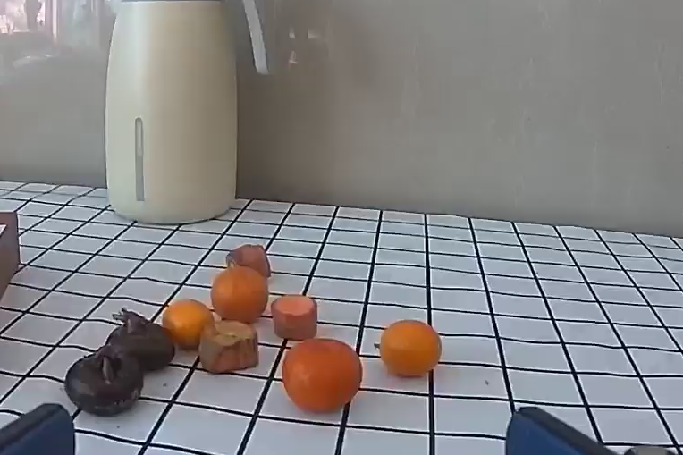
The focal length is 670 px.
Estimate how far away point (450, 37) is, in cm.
67.2
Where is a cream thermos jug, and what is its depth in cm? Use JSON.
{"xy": [172, 56], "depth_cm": 59.5}
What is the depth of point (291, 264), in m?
0.566
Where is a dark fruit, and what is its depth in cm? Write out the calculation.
Pixel: (103, 383)
Opposite edges: (90, 354), (121, 412)
Size in the image = sqrt((121 - 90)^2 + (412 - 354)^2) = 66 px
Actual size ≈ 3.5 cm
Depth = focal length * actual size / size in the image = 670 * 3.5 / 66 = 35.5 cm
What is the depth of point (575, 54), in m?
0.651
